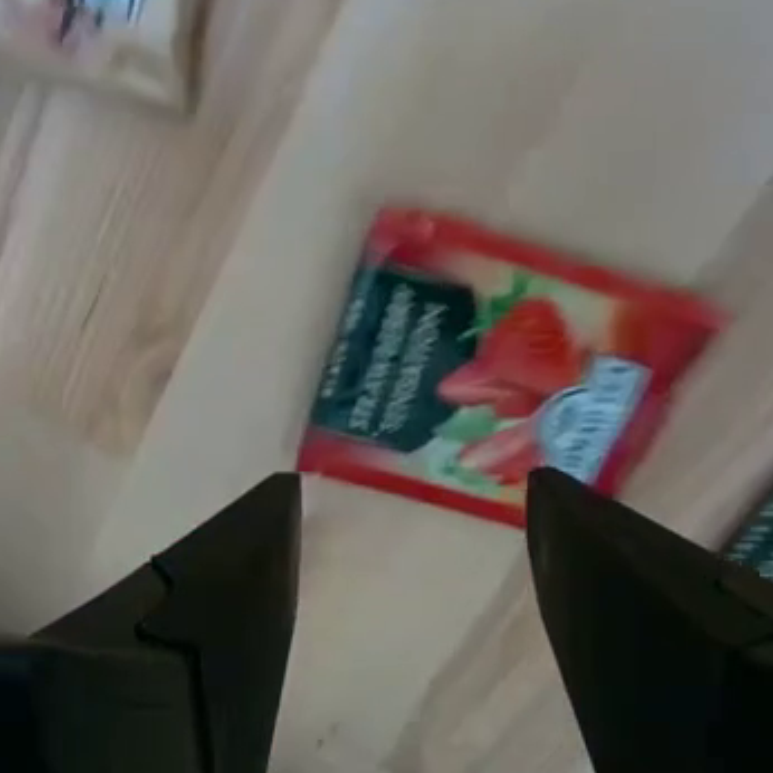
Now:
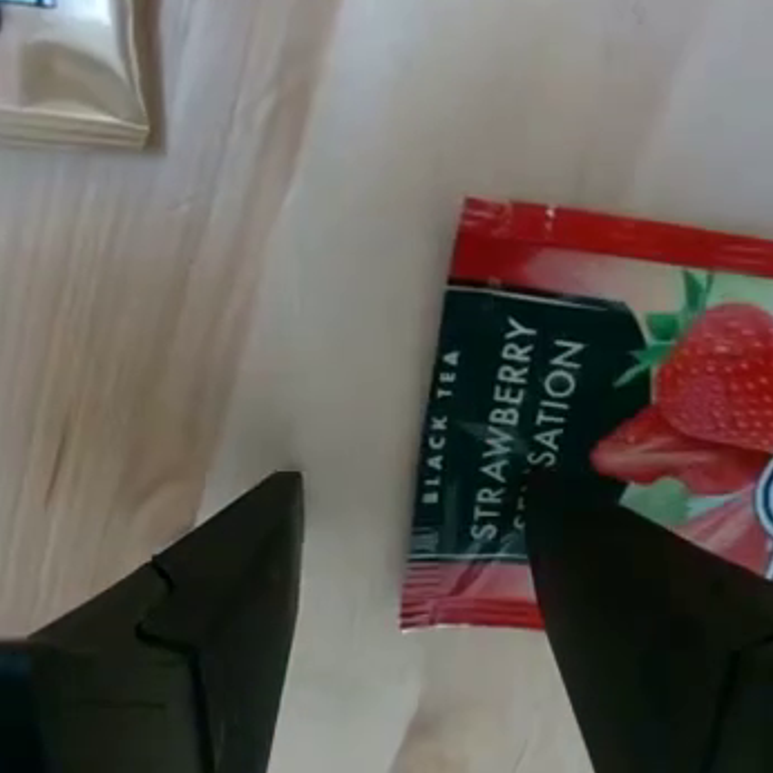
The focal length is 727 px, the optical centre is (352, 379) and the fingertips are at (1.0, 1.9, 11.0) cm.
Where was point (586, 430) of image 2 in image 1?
[440, 367]
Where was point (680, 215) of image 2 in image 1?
[523, 233]
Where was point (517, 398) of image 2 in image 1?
[396, 338]
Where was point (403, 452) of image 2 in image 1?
[311, 354]
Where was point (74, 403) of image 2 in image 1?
[110, 268]
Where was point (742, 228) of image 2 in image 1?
[559, 249]
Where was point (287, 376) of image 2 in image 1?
[245, 292]
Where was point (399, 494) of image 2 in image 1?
[303, 382]
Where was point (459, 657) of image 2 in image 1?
[332, 493]
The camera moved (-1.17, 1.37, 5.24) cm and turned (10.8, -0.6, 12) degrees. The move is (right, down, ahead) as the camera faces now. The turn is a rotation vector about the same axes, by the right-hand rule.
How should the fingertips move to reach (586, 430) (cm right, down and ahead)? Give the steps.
Same point in image 1: (440, 367)
Lens distortion: small
Without the rotation = (440, 367) rotated by (-10.8, 0.6, -12) degrees = (459, 485)
Shift in x = 459 - 586 = -127 px
Pixels from centre = 459 - 352 = 107 px
Depth = (focal length * move right - pixels from centre * move ahead) / shift = (727 * (-1.17) - 107 * 5.24) / (-127) = (-850.59 - 560.68) / (-127) = -1411.27 / (-127) = 11.1 cm
Right of the camera = (x - centre x) * depth / focal length = (586 - 352) * 11.1 / 727 = 3.6 cm
Down from the camera = (y - centre y) * depth / focal length = (430 - 379) * 11.1 / 727 = 0.8 cm
From the fingertips = (right, down, depth) - fingertips = (3.6, 0.8, 11.1) - (1.0, 1.9, 11.0) = (2.6, -1.1, 0.1) cm
Is that point where the fingertips would close? maybe
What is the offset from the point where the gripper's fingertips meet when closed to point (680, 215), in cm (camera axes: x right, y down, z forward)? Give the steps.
Same point in image 1: (523, 233)
Lens distortion: small
Without the rotation = (523, 233) rotated by (-10.8, 0.6, -12) degrees = (508, 339)
Shift in x = 508 - 680 = -172 px
Pixels from centre = 508 - 352 = 156 px
Depth = (focal length * move right - pixels from centre * move ahead) / shift = (727 * (-1.17) - 156 * 5.24) / (-172) = (-850.59 - 817.44) / (-172) = -1668.03 / (-172) = 9.7 cm
Right of the camera = (x - centre x) * depth / focal length = (680 - 352) * 9.7 / 727 = 4.4 cm
Down from the camera = (y - centre y) * depth / focal length = (215 - 379) * 9.7 / 727 = -2.2 cm
From the fingertips = (right, down, depth) - fingertips = (4.4, -2.2, 9.7) - (1.0, 1.9, 11.0) = (3.4, -4.1, -1.3) cm
Is that point where the fingertips would close? no
